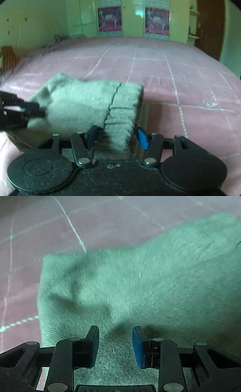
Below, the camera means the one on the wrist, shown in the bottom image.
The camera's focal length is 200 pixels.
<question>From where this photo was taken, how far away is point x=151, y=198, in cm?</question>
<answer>43.7 centimetres from the camera.</answer>
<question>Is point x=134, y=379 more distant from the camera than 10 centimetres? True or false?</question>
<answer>true</answer>
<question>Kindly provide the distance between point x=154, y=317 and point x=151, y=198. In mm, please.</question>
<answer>Around 365 millimetres.</answer>
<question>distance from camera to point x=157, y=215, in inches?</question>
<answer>Maybe 14.5 inches.</answer>
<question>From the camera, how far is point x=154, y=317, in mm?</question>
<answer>Its depth is about 174 millimetres.</answer>
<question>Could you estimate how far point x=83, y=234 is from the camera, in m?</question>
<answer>It's about 0.365 metres away.</answer>
